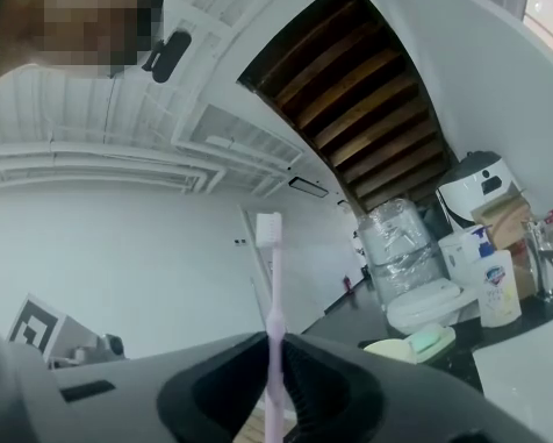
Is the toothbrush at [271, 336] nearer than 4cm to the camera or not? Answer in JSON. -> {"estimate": false}
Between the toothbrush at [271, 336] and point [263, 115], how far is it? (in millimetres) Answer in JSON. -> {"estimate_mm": 2006}
